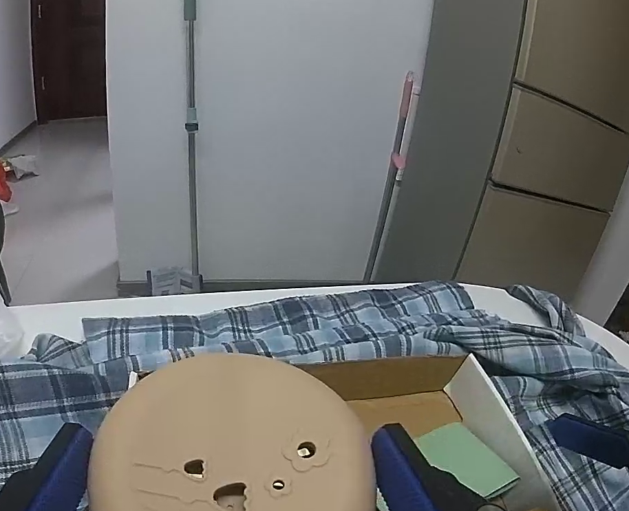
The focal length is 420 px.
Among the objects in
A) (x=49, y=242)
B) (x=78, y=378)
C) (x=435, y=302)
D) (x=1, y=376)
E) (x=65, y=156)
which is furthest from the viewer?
(x=65, y=156)

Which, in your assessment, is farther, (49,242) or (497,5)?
(49,242)

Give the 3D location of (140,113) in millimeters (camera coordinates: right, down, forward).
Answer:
(-489, -434, 1121)

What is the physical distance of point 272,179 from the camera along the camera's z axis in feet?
4.375

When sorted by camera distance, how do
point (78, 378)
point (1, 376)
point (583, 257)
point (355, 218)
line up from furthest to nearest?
point (355, 218) → point (583, 257) → point (78, 378) → point (1, 376)

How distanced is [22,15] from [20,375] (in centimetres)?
387.3

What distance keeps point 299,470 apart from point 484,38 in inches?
44.27

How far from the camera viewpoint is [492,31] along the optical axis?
88.3 centimetres

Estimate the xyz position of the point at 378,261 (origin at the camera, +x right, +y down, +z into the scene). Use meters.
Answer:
(0.247, 0.020, 1.630)

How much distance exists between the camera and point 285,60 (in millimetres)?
1148

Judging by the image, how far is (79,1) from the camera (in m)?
2.763

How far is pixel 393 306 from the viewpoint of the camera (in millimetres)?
406

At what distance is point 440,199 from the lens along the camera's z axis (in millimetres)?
1195

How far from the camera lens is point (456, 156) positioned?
110.8 centimetres

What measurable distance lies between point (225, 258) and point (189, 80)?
2.047ft

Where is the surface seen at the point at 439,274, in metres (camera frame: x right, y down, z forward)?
(0.365, 0.048, 1.196)

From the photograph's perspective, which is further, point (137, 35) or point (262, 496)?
point (137, 35)

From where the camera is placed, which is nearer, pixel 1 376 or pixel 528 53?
pixel 1 376

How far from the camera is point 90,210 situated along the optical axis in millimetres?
1993

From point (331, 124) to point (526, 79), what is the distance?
635mm

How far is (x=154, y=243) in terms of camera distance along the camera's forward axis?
4.440ft

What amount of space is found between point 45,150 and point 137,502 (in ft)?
11.083

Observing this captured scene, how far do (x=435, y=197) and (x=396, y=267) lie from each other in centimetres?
33.3
